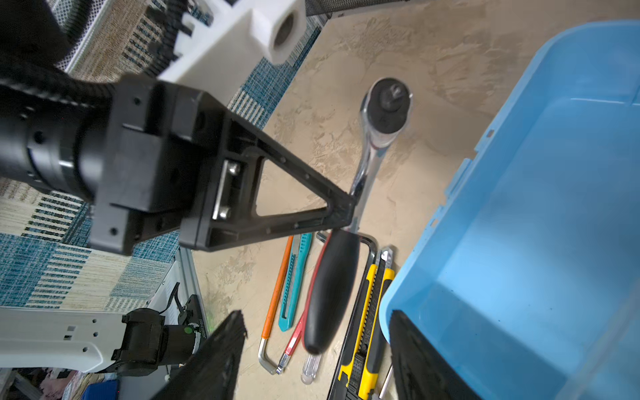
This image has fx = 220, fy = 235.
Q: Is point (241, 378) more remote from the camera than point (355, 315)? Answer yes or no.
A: Yes
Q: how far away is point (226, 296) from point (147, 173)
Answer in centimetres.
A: 43.8 centimeters
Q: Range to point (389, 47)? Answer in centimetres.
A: 40.4 centimeters
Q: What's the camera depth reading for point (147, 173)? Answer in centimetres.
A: 8.4 centimeters
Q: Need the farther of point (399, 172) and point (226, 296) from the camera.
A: Point (226, 296)
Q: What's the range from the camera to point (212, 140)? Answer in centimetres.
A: 10.2 centimeters
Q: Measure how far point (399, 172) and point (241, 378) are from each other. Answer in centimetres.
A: 38.0 centimeters
